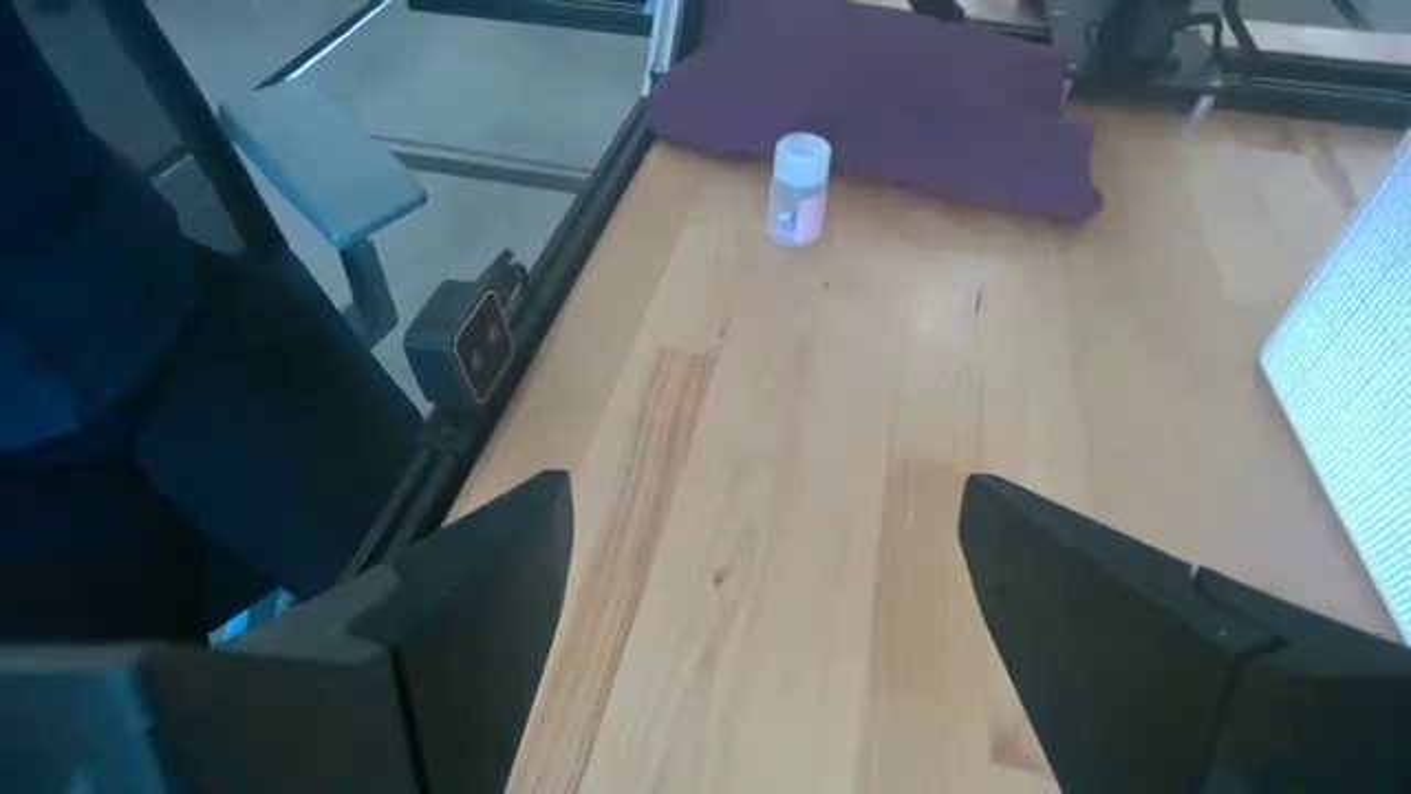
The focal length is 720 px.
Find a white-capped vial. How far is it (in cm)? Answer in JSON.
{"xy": [799, 186], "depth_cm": 41.1}
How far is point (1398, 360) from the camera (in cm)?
29.0
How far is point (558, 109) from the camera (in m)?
2.26
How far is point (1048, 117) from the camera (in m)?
0.47
